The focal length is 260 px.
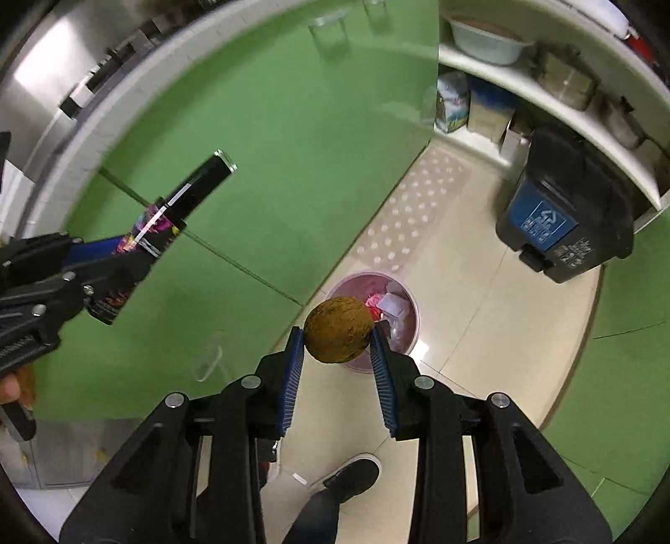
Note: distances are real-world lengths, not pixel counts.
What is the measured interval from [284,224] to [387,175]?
427mm

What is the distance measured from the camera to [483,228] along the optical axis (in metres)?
0.80

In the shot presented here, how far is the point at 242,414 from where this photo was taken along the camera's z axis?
0.06 meters

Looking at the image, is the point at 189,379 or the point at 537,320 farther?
the point at 537,320

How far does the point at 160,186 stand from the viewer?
22.4cm

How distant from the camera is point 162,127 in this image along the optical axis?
0.18 m

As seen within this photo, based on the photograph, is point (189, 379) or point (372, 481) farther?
point (372, 481)

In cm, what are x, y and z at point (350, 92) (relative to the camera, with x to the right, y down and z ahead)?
(2.8, -32.2, 38.4)

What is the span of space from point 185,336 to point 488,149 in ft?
3.64

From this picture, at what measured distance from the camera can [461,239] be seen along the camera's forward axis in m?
0.80

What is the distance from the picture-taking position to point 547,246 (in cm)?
58.7

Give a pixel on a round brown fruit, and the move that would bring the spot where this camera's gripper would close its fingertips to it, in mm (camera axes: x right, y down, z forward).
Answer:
(338, 329), offset (0, -10, -16)

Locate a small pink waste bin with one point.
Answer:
(404,331)

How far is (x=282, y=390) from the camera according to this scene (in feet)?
0.25

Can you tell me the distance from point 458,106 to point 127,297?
3.401 ft

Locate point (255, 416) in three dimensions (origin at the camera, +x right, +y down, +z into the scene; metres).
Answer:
(-0.024, 0.044, 0.066)

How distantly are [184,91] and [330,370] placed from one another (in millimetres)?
773

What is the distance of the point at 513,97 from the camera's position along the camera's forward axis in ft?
1.90

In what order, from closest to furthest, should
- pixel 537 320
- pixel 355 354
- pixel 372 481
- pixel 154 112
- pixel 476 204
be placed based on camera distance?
pixel 355 354 → pixel 154 112 → pixel 372 481 → pixel 537 320 → pixel 476 204
